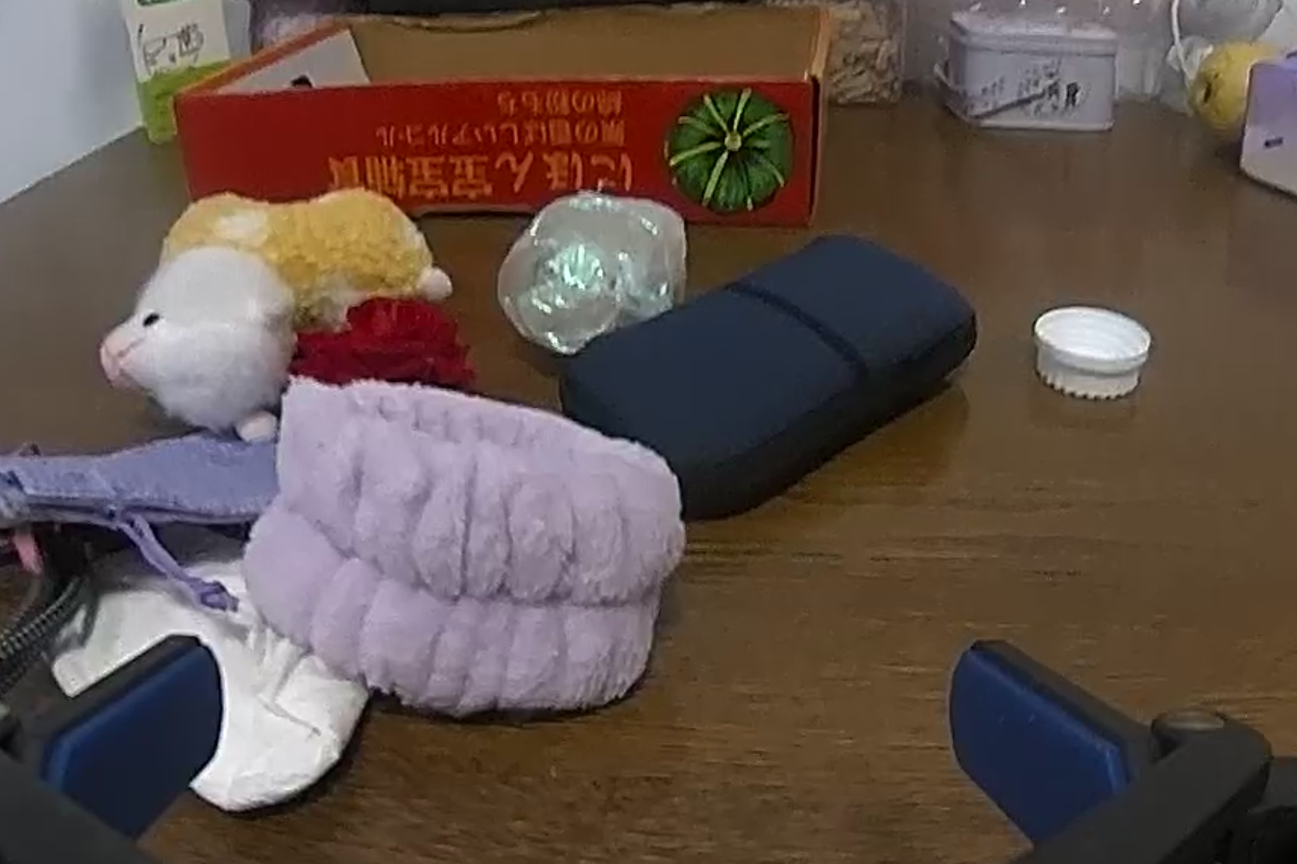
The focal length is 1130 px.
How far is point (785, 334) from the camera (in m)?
0.334
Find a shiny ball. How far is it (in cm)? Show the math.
Position in the image: (595, 269)
Opposite edges: (502, 306), (682, 222)
Apparent span = sqrt((682 - 502)**2 + (306 - 222)**2) = 199 px
Real span ~ 6.6 cm
Depth = focal length * real span / apparent span = 1130 * 6.6 / 199 = 37.5 cm
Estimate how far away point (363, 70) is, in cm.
74.7
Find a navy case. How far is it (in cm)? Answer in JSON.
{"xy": [769, 367], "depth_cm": 32.3}
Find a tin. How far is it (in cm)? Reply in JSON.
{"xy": [1028, 68], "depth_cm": 64.7}
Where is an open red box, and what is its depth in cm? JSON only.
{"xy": [497, 156], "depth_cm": 52.1}
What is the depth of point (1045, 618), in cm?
26.1
